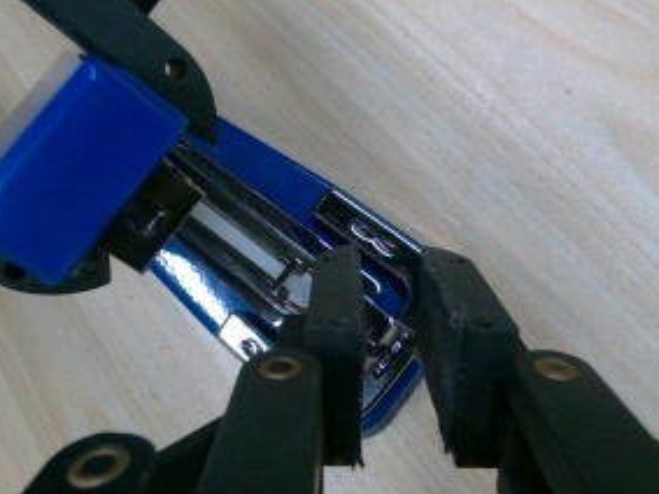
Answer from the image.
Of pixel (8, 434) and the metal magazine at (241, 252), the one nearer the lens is the metal magazine at (241, 252).
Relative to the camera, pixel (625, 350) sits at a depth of 13 centimeters.
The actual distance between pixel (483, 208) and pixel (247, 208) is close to 7 centimeters.
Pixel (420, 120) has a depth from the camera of 16 centimeters.
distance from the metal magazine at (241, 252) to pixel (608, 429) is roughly 11 centimeters
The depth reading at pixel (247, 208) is 14 centimeters.
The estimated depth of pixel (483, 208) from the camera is 15 centimeters.
